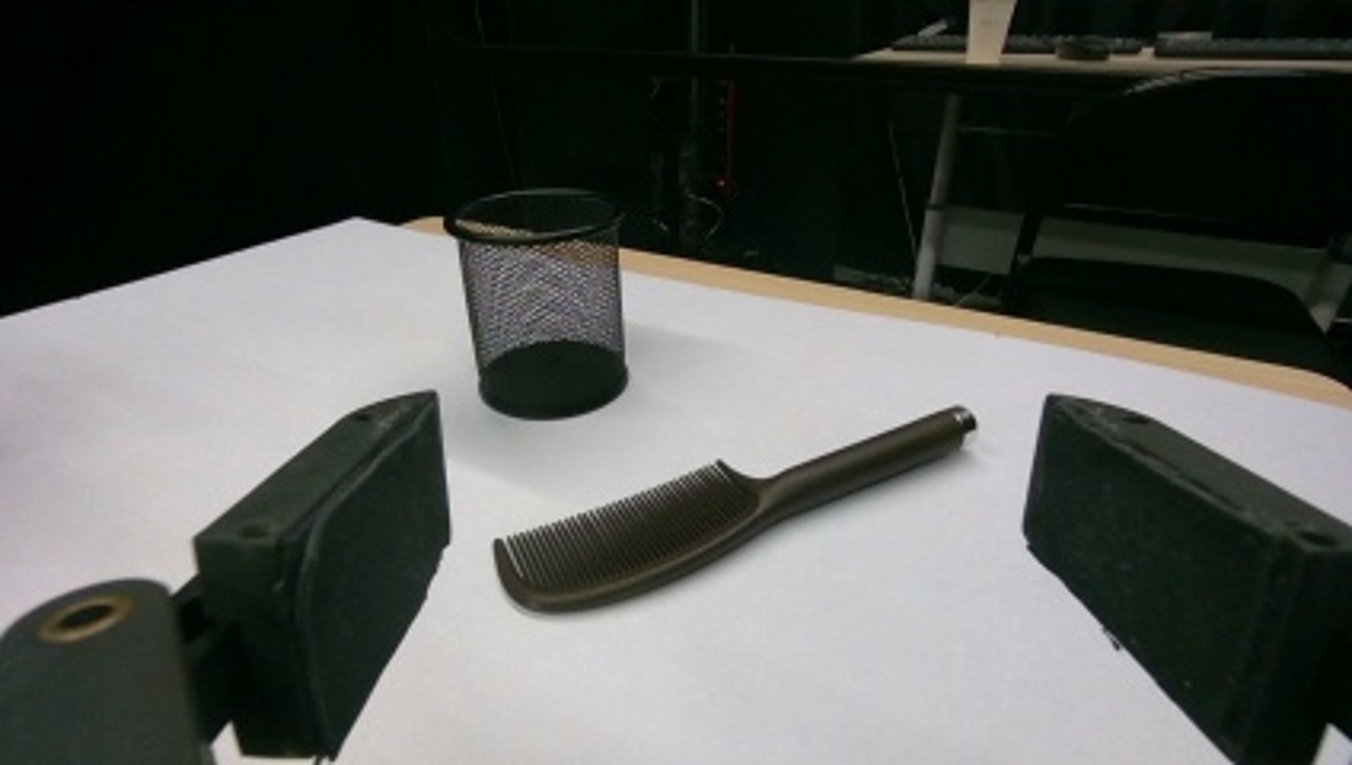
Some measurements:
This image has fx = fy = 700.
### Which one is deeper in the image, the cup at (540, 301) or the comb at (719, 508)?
the cup

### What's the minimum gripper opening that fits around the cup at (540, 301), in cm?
about 7.4 cm

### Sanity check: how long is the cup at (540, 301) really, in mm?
about 124 mm

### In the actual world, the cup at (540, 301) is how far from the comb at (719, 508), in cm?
about 13.0 cm

